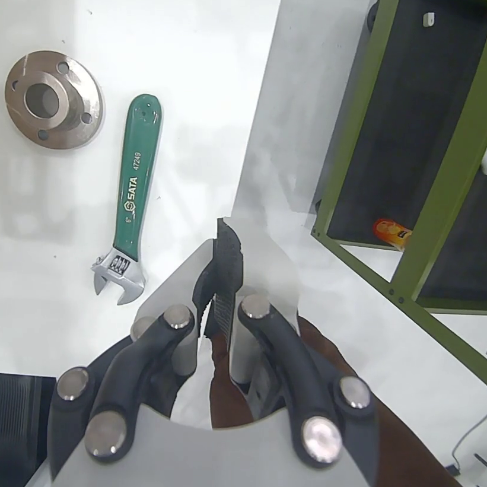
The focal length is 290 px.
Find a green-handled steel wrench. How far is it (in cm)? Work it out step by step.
Position in the image: (136, 175)
Edge pixels: (117, 284), (137, 96)
Size in the image = √((137 - 117)² + (284 - 96)²) = 189 px
True size ≈ 13.5 cm
Distance from the camera = focal length × true size / size in the image = 290 × 13.5 / 189 = 20.7 cm
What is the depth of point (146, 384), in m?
0.072
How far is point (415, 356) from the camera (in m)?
1.231
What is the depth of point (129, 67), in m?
0.175
